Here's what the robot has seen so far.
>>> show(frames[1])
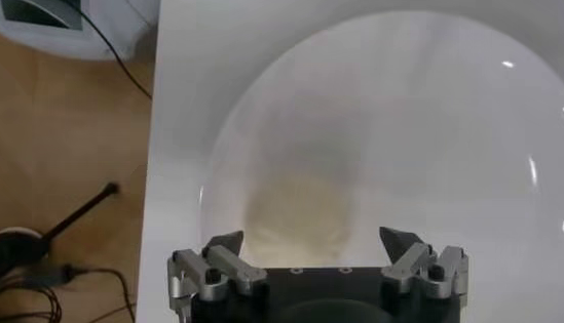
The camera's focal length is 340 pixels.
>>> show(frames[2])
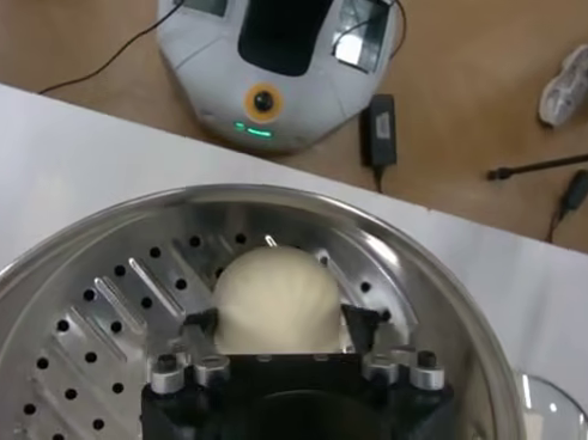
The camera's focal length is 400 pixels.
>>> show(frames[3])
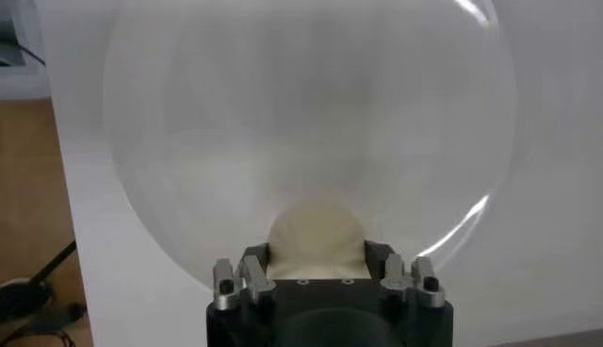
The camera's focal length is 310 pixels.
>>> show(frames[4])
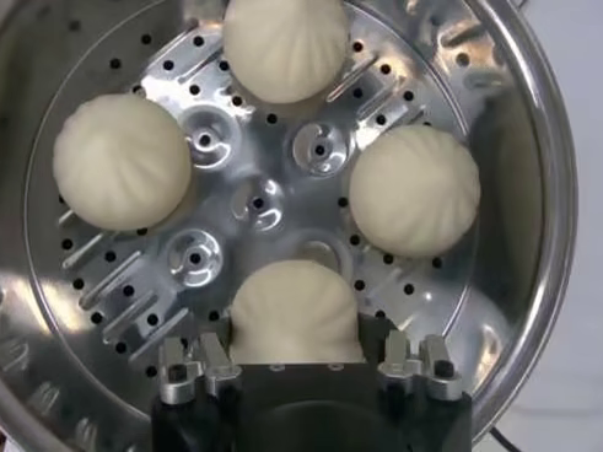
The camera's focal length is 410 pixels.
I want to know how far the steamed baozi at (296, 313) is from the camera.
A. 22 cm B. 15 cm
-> A
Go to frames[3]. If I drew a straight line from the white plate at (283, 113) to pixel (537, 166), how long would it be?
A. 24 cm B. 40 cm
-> A
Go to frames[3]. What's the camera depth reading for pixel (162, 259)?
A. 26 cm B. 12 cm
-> A
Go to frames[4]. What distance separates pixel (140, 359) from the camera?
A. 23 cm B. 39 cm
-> A
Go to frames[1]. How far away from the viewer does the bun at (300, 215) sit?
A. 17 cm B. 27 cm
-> B
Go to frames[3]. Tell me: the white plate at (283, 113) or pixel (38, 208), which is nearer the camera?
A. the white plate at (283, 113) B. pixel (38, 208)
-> A
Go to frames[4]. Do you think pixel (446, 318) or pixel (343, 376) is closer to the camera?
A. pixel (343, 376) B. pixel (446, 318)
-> A
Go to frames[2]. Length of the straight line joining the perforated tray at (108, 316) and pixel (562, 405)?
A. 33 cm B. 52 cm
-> B
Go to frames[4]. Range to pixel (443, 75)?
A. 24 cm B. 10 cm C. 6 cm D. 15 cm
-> A
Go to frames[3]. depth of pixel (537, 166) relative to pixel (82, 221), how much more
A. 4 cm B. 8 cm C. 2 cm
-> A
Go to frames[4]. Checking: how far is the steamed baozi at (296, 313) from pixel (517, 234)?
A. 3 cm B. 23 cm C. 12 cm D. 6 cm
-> C
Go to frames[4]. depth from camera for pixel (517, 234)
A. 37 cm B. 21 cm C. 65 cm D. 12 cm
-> B
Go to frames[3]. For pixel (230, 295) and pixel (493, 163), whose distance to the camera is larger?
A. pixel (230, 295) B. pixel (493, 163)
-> B
